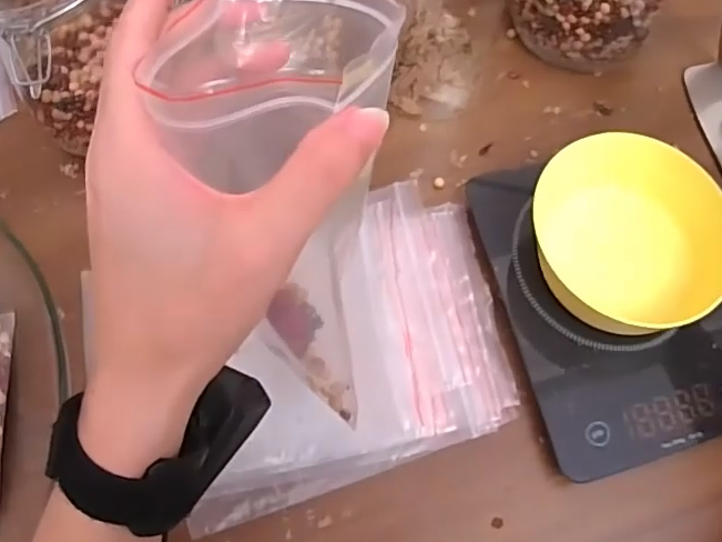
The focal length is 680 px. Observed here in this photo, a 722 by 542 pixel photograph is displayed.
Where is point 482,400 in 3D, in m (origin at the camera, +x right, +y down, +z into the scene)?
(0.066, 0.071, 0.364)

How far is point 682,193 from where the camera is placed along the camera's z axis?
36.0 centimetres

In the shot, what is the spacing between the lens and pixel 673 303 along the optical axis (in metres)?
0.36

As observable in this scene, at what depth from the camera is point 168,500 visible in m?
0.24

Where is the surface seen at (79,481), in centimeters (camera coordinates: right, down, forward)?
(-10.0, 7.0, 21.5)

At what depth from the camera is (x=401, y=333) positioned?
1.190ft

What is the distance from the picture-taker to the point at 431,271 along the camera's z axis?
0.39m

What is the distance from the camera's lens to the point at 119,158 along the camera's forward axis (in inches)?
7.76

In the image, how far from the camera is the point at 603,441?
0.34 meters

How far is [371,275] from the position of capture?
37.2 centimetres

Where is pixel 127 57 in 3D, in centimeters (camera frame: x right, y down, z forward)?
(-7.4, -6.8, 19.9)

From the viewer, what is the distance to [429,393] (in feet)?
1.18
